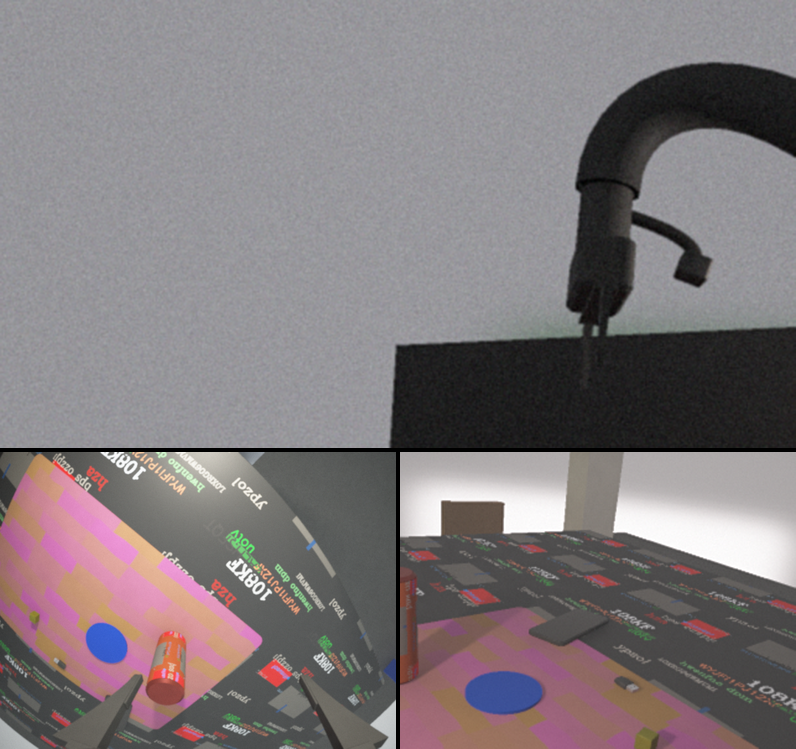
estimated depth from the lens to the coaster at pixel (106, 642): 363mm
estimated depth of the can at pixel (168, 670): 254mm
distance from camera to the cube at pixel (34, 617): 327mm
